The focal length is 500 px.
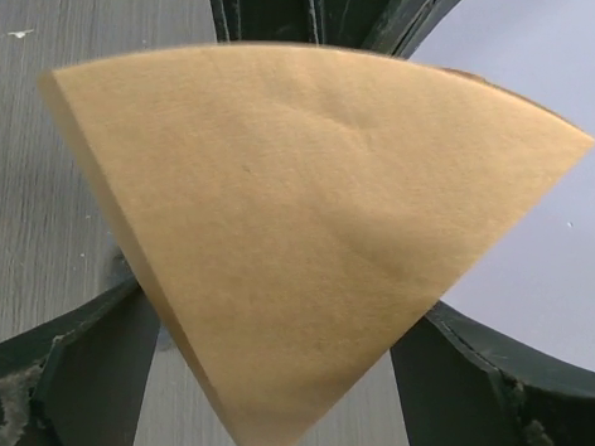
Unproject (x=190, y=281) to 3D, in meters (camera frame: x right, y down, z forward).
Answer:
(-0.021, 0.012, 0.098)

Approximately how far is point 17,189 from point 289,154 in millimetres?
374

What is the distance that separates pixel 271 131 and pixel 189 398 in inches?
16.90

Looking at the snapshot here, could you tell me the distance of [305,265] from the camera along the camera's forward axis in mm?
97

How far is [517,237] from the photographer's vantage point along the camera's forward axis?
72.1cm

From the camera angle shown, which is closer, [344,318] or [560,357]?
[344,318]

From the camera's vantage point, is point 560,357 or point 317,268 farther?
point 560,357

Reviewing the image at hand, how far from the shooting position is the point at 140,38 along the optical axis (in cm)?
50.5

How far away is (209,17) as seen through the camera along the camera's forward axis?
1.917 feet

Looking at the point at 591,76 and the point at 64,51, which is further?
the point at 591,76

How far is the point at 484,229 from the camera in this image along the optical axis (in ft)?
0.305

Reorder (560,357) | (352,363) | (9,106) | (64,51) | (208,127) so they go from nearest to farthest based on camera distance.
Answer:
(208,127) < (352,363) < (9,106) < (64,51) < (560,357)

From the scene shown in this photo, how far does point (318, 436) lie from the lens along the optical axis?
0.575m

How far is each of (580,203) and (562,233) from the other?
0.151 ft

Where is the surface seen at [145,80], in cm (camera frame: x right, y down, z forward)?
(-2.6, -2.4, 8.2)

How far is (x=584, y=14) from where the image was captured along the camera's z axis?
0.714 meters

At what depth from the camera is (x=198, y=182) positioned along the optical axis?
9.0cm

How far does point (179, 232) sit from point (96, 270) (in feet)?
1.191

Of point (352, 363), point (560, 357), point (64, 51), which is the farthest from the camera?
point (560, 357)

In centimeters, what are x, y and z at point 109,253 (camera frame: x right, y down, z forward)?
(-16.8, 2.8, 43.3)

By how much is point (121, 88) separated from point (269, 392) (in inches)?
2.82

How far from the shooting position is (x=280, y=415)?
0.377 feet

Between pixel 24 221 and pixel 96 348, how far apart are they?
34.1 cm
